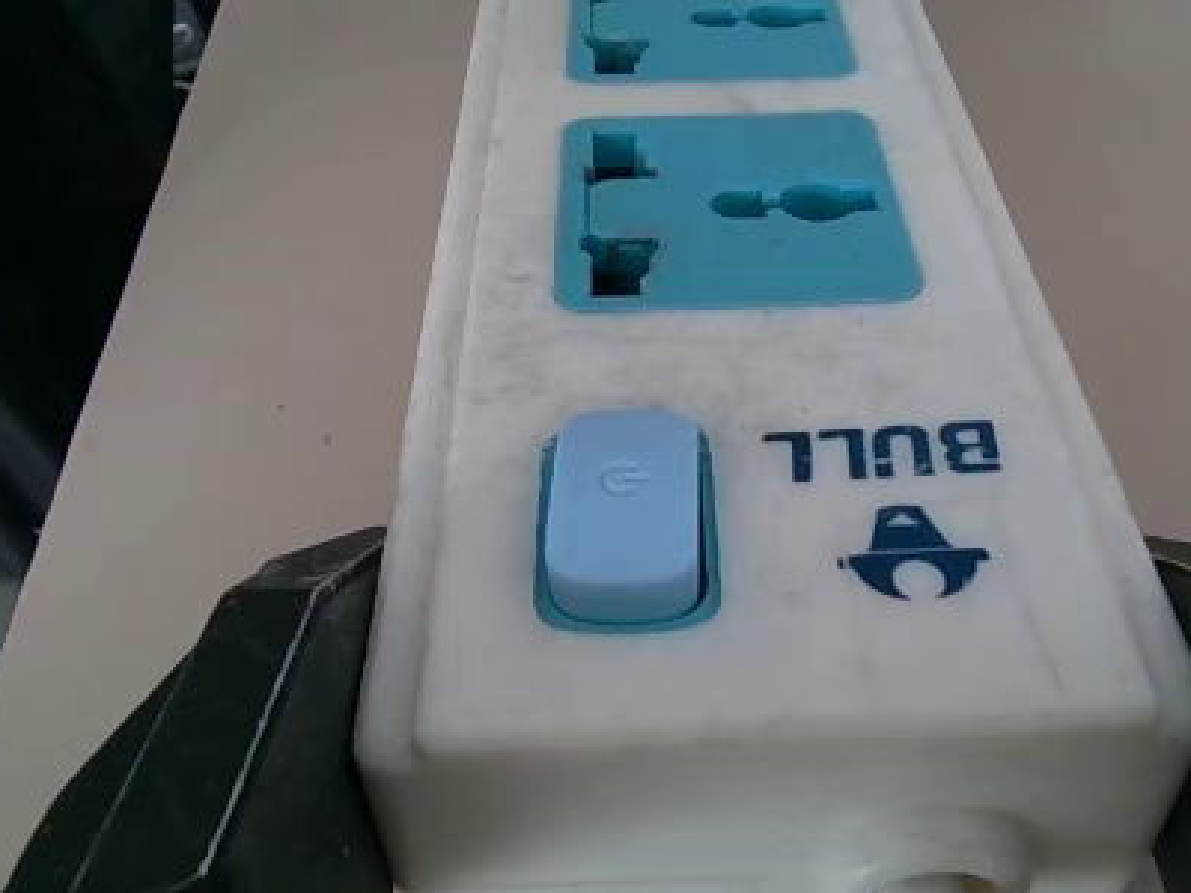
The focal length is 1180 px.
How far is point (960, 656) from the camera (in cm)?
7.6
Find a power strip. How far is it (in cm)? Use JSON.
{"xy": [736, 93], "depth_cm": 12.3}
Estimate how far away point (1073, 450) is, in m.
0.087
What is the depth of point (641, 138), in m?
0.117
